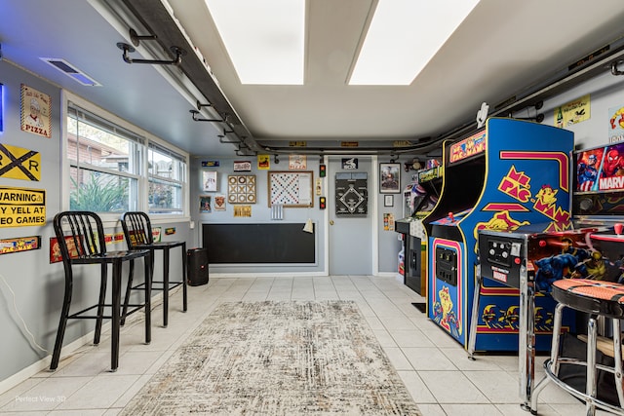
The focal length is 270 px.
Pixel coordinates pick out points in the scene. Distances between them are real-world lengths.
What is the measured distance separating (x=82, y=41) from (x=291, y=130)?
2967mm

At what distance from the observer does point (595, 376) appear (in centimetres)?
137

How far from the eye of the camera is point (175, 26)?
1556 millimetres

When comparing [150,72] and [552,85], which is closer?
[150,72]

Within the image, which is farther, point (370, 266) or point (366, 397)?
point (370, 266)

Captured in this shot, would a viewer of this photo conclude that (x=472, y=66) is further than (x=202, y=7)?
Yes

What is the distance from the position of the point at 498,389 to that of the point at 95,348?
3.28m

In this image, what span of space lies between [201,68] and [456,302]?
2871 millimetres

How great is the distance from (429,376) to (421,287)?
2.08 metres

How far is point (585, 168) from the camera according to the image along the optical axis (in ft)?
7.09

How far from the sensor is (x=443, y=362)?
2.18m

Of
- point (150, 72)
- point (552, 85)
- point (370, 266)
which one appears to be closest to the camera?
point (150, 72)

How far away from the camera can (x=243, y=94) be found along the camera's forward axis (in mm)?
3021

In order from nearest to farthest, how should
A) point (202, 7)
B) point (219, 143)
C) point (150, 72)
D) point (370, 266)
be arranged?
1. point (202, 7)
2. point (150, 72)
3. point (219, 143)
4. point (370, 266)

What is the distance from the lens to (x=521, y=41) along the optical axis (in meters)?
2.11

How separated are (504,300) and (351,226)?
10.0ft

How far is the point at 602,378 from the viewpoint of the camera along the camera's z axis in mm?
1684

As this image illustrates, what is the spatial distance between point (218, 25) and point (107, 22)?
666 mm

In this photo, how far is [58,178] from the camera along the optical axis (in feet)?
7.51

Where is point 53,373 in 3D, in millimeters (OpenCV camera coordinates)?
(-1947, 1247, 2055)

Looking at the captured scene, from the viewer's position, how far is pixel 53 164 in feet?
7.38

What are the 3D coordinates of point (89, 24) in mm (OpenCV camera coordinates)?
(-1243, -1023, 1524)

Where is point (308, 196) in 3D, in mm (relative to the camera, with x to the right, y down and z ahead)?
(-64, -219, 5117)
